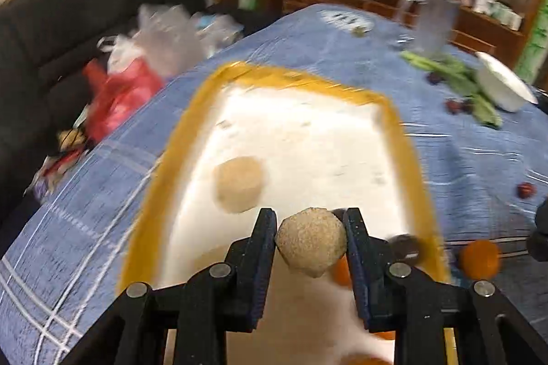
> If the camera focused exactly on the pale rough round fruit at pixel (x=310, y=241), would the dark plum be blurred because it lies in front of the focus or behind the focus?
Behind the focus.
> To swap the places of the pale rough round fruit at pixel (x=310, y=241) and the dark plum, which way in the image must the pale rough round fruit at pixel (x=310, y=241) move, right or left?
Right.
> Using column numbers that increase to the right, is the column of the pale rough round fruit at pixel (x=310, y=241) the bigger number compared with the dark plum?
No.
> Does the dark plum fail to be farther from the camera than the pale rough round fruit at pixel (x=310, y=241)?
No.
